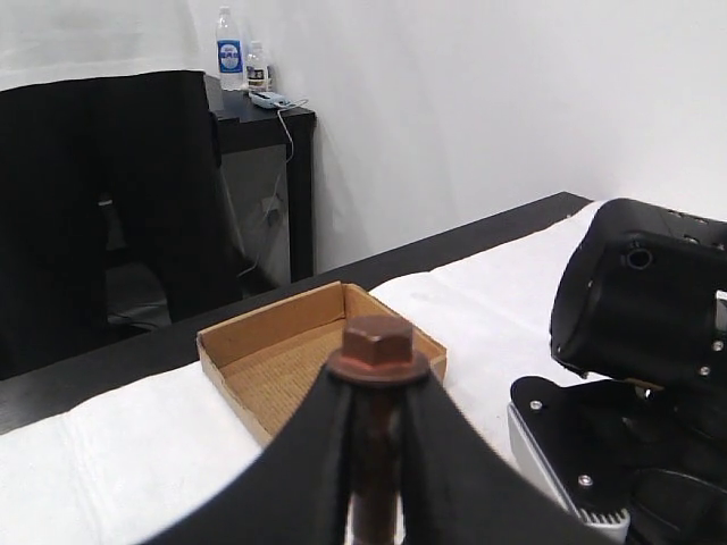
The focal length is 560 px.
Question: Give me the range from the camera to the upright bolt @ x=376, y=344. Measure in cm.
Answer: ~10.3 cm.

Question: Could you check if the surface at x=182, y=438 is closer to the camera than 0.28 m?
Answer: Nope.

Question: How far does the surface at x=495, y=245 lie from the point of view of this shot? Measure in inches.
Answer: ~28.6 in.

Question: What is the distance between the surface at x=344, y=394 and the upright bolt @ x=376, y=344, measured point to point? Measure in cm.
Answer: ~1.1 cm.

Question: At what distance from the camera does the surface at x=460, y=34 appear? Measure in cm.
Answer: ~95.4 cm.

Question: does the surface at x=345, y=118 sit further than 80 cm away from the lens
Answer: Yep.

